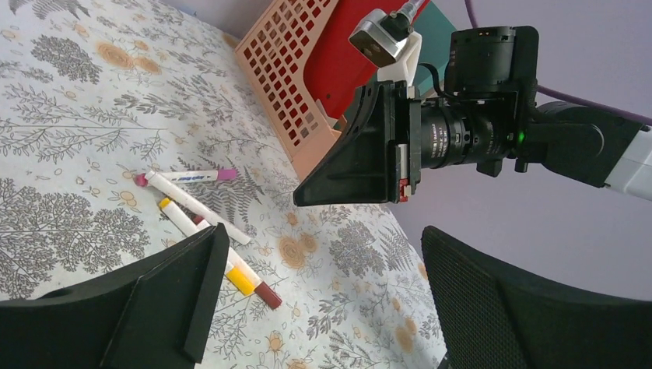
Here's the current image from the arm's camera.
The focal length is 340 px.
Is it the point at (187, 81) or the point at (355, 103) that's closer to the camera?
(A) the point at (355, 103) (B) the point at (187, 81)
(A) the point at (355, 103)
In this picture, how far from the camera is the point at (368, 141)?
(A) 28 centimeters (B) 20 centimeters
(A) 28 centimeters
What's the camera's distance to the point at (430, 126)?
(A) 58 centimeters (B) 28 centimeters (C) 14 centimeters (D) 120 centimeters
(B) 28 centimeters
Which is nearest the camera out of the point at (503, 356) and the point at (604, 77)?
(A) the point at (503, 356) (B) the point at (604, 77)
(A) the point at (503, 356)
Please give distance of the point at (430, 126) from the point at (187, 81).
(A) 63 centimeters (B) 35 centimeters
(B) 35 centimeters
